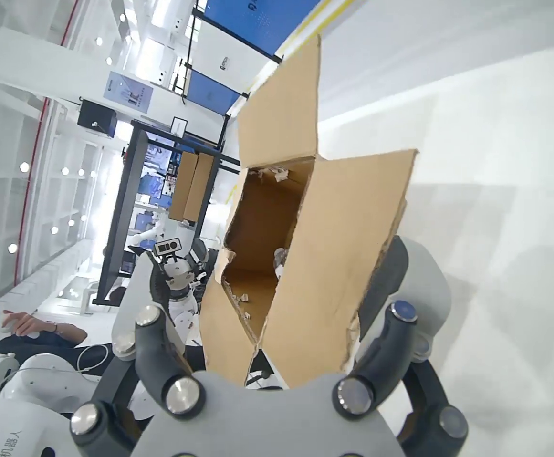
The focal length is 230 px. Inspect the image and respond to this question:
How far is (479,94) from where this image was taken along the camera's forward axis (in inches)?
10.15

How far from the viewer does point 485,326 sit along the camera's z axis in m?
0.216

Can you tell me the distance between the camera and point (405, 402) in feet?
0.884

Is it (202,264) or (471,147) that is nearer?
(471,147)

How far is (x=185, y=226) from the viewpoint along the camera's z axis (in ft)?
3.357

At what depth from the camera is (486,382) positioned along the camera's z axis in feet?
0.672

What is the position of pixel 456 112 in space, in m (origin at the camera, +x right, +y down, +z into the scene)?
(0.229, -0.147, 0.280)

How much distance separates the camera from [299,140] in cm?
28.1

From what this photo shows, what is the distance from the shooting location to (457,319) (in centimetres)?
24.1

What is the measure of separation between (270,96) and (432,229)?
0.964 ft

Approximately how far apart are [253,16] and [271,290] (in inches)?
115.82

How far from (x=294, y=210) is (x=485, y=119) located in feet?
1.225

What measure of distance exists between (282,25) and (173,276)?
286.8cm

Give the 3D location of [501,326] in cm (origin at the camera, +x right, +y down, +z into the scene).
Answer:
(21.4, 9.4, 20.5)

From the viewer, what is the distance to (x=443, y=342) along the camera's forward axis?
24.9 centimetres

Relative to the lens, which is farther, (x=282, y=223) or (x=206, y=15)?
(x=206, y=15)

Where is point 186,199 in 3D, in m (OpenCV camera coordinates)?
(-0.398, -0.114, 0.992)

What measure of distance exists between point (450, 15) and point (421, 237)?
4.534 feet

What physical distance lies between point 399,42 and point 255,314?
1653 mm

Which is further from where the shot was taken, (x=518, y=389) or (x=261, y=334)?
(x=261, y=334)

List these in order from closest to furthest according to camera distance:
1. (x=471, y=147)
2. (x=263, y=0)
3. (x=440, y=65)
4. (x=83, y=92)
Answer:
(x=471, y=147) → (x=440, y=65) → (x=263, y=0) → (x=83, y=92)

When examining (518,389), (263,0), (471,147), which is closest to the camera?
(518,389)

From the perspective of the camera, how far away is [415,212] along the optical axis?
1.008 ft
